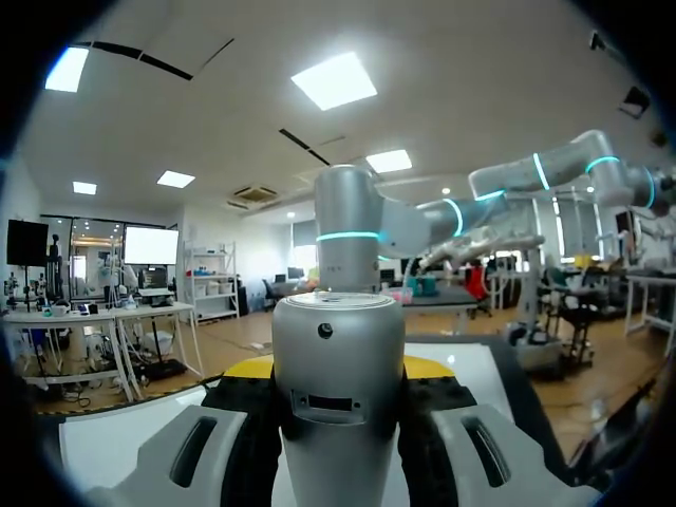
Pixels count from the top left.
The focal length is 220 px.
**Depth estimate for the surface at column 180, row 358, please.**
1.98 m

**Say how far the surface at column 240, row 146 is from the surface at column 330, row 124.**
1.19 m

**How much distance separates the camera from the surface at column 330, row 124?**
2.20 m

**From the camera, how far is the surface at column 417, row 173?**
3.60 m

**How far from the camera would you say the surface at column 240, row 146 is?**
2.39 m

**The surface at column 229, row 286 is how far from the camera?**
4.64 m

